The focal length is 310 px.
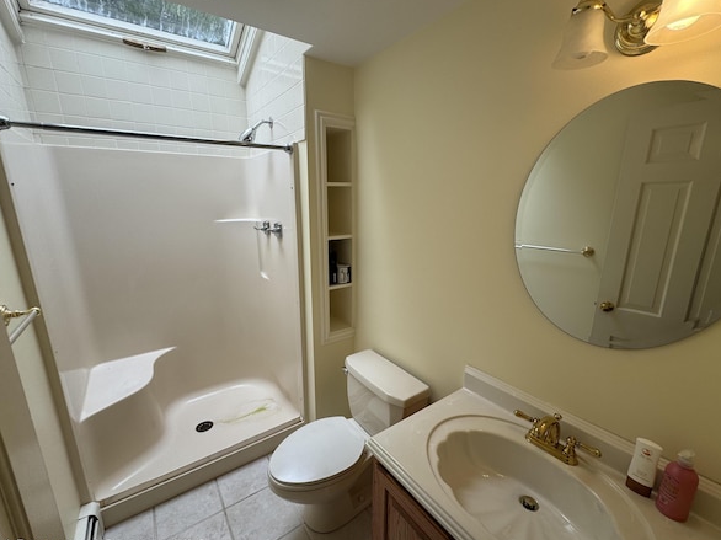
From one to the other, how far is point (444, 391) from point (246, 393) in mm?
1640

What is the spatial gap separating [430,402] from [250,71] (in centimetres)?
239

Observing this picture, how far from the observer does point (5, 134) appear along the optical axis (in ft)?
3.70

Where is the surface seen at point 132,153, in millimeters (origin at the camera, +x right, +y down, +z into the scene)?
(-1447, -735, 1965)

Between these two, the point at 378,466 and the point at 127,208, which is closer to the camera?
the point at 378,466

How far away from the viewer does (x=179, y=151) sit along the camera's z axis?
223cm

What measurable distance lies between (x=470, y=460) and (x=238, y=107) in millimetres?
2647

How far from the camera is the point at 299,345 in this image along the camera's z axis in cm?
185

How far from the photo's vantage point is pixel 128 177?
197 cm

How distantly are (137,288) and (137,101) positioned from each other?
4.02 ft

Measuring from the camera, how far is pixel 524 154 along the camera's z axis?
1.00 m

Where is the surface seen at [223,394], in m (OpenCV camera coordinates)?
(-1.05, 0.95, 2.32)

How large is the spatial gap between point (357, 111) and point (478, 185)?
2.70 feet

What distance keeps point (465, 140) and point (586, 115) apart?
0.37 meters

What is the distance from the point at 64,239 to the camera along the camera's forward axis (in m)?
1.74

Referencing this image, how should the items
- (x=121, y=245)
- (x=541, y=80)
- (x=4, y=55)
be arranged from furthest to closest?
(x=121, y=245) → (x=4, y=55) → (x=541, y=80)

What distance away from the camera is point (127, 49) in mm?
1982

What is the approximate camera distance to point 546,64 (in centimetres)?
92

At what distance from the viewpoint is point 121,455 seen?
1.65 metres

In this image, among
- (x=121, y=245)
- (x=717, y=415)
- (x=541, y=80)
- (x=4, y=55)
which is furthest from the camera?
(x=121, y=245)

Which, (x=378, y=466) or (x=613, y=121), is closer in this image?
(x=613, y=121)

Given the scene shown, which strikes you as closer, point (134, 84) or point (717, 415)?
point (717, 415)

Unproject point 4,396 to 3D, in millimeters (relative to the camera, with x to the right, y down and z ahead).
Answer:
(-629, 224, 531)
